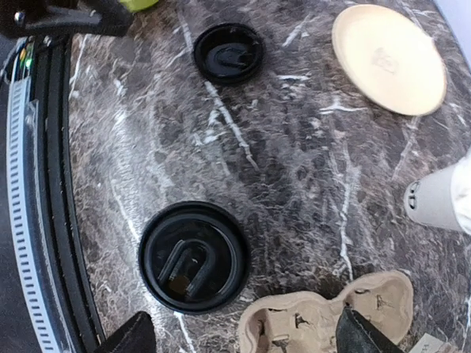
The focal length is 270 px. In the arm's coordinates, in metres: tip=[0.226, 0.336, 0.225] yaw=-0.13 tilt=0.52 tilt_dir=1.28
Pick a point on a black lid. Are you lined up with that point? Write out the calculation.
Black lid: at (194, 255)
Where the gripper would land: (235, 271)
Offset right in the image ≈ -0.029 m
Offset up in the image ≈ 0.012 m
Image right, in the arm's axes = (cos(yaw), sin(yaw)) = (cos(-0.13), sin(-0.13)) = (0.992, -0.130)
Image up, in the arm's axes = (-sin(yaw), cos(yaw)) = (0.130, 0.992)
Move = offset right × image right + offset up × image up = -0.029 × (0.992, -0.130) + 0.012 × (0.130, 0.992) = (-0.027, 0.016) m
New position = tip + move = (0.226, 0.336) + (-0.027, 0.016) = (0.199, 0.352) m
Distance to move = √((-0.027)² + 0.016²) = 0.031 m
Lined up (within 0.02 m)? 0.031 ≥ 0.02, so no
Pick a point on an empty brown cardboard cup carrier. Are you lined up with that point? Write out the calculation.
Empty brown cardboard cup carrier: at (317, 333)
Where the gripper would land: (235, 271)
Offset right in the image ≈ 0.096 m
Offset up in the image ≈ -0.100 m
Image right, in the arm's axes = (cos(yaw), sin(yaw)) = (cos(-0.13), sin(-0.13)) = (0.992, -0.130)
Image up, in the arm's axes = (-sin(yaw), cos(yaw)) = (0.130, 0.992)
Move = offset right × image right + offset up × image up = 0.096 × (0.992, -0.130) + (-0.100) × (0.130, 0.992) = (0.082, -0.112) m
New position = tip + move = (0.226, 0.336) + (0.082, -0.112) = (0.308, 0.224) m
Distance to move = √(0.082² + (-0.112)²) = 0.139 m
Lined up (within 0.02 m)? 0.139 ≥ 0.02, so no
